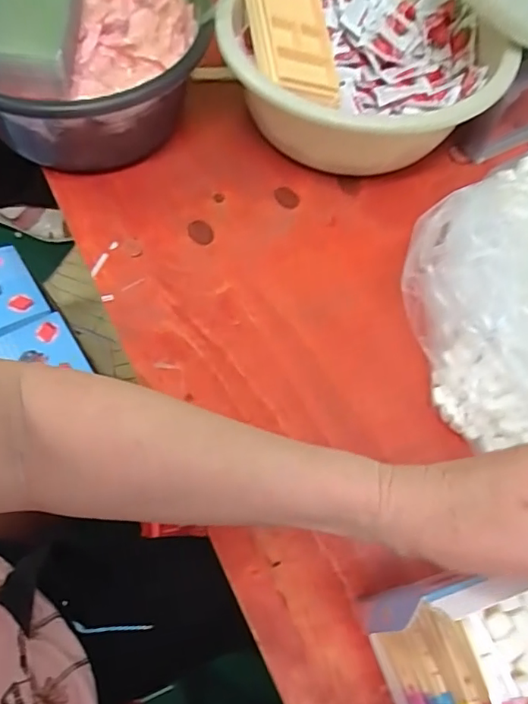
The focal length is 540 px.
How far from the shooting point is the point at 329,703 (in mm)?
345

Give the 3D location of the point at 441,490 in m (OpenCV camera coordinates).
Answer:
(0.081, 0.065, 0.247)

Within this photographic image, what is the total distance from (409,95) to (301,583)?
50.3cm

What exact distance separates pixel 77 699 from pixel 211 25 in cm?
58.9

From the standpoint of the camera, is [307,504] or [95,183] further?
[95,183]

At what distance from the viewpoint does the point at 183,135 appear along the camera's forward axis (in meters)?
0.62

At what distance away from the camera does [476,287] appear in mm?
453

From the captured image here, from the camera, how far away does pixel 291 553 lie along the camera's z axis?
1.303 ft

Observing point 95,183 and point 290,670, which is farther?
point 95,183

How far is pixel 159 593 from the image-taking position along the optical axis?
22.26 inches

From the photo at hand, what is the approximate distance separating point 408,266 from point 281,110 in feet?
0.62

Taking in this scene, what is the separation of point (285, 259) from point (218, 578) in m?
0.36

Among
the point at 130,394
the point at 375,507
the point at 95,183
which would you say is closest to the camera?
the point at 375,507

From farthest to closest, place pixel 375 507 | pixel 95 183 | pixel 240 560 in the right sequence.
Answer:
pixel 95 183
pixel 240 560
pixel 375 507

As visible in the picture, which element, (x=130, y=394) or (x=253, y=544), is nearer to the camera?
(x=130, y=394)

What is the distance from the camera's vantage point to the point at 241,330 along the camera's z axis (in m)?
0.50

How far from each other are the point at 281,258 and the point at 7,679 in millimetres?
416

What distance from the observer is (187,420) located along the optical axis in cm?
28.7

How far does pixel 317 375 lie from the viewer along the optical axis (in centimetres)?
48.0

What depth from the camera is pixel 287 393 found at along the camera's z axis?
469 millimetres

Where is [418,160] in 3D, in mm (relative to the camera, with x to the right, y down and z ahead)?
(160, -196, 620)

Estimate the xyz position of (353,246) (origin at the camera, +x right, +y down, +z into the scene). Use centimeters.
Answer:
(8.3, -9.6, 54.5)

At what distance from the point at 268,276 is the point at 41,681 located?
1.279 feet
